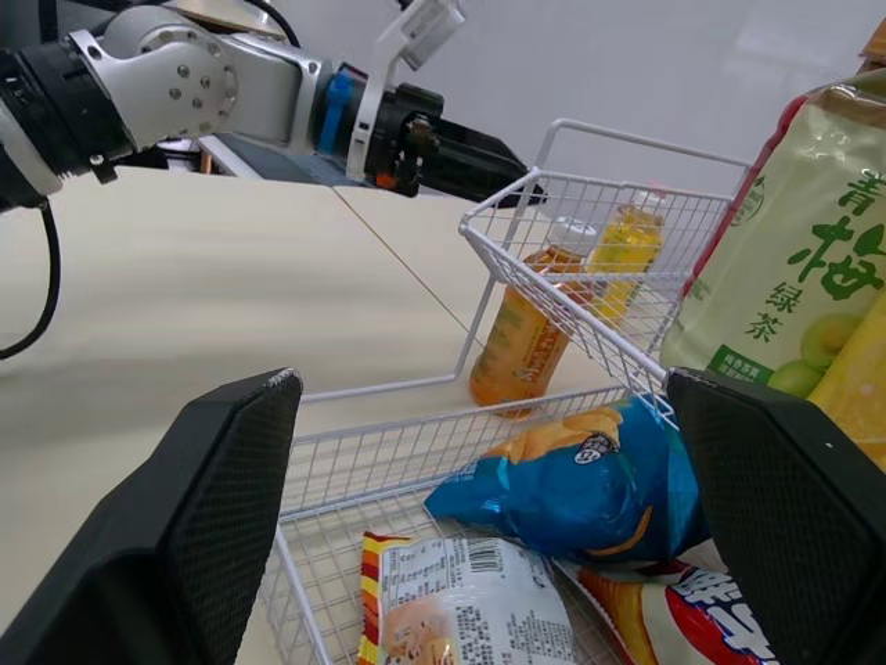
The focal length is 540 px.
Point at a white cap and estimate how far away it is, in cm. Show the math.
Position in the image: (571, 234)
Edges: (553, 226), (594, 244)
Span in pixels = √((594 − 553)² + (244 − 226)²) = 45 px
True span ≈ 3.1 cm
Depth = focal length × true span ÷ span in pixels = 540 × 3.1 ÷ 45 = 37.2 cm
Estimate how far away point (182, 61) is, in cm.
27.2
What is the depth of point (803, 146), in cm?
17.7
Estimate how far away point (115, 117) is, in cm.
26.7
